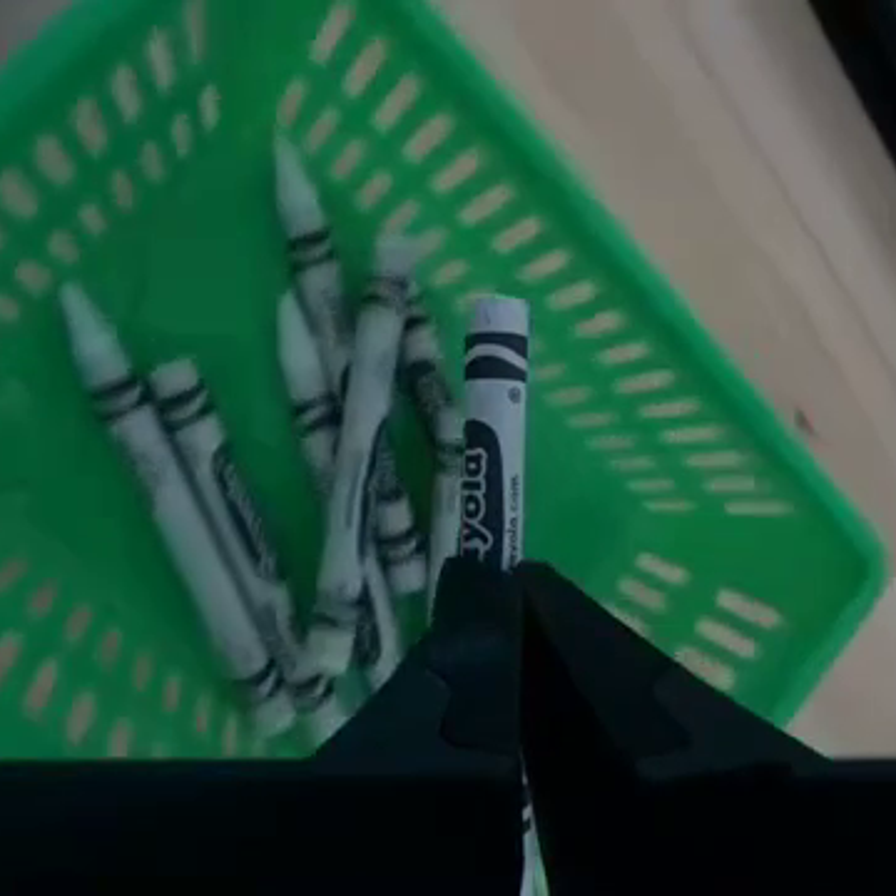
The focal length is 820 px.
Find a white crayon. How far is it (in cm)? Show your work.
Pixel: (118, 389)
Edges: (65, 288), (287, 728)
Apparent size = √((287 - 65)² + (728 - 288)²) = 493 px
Physical size ≈ 9.2 cm
Depth = focal length · physical size / apparent size = 820 · 9.2 / 493 = 15.3 cm
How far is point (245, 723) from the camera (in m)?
0.16
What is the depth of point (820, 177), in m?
0.21
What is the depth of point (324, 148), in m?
0.15
